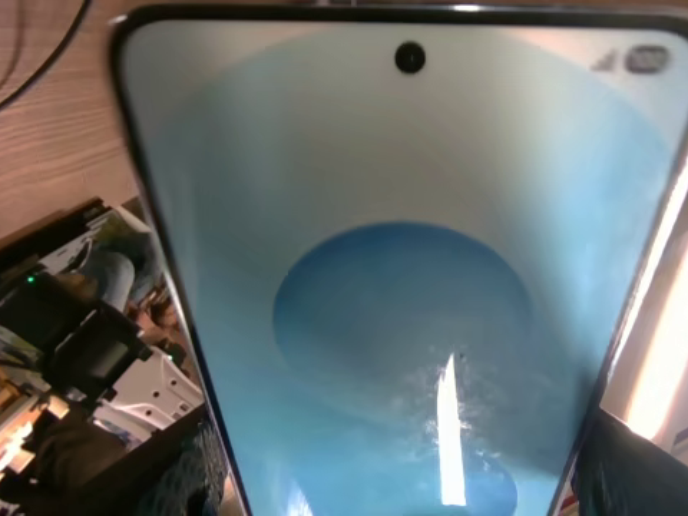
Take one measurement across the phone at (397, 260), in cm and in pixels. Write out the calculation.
Real span ≈ 7.3 cm
Edge pixels: (166, 260), (655, 260)
Apparent span = 655 - 166 = 489 px
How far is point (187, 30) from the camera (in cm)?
5.6
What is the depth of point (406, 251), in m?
0.069
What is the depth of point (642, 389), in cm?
224.4
